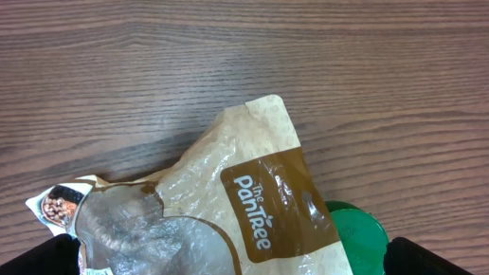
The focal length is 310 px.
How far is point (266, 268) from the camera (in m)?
0.210
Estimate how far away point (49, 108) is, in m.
0.262
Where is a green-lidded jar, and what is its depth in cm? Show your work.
Position in the image: (362, 233)
Edges: (345, 249), (385, 233)
Apparent span = sqrt((385 - 345)^2 + (249 - 233)^2) = 43 px
Actual span: about 3.1 cm
Depth = focal length * actual span / apparent span = 310 * 3.1 / 43 = 22.3 cm
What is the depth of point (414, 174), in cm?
30.2
